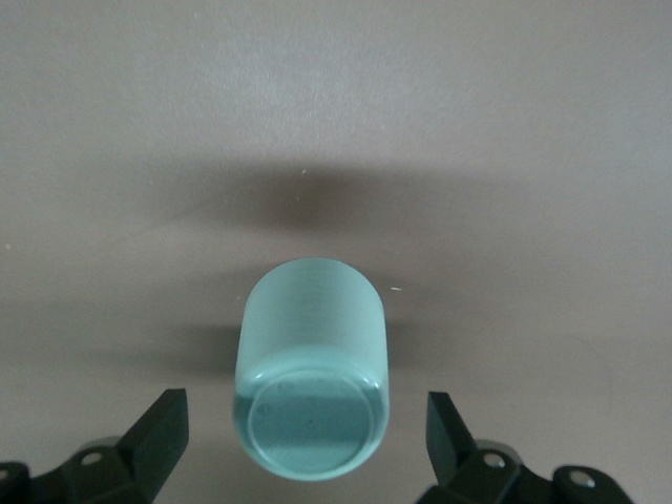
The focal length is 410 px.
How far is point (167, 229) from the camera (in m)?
0.20
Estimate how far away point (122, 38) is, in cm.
18.0
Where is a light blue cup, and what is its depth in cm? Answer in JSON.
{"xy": [311, 408], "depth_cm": 13.8}
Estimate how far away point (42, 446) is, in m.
0.23
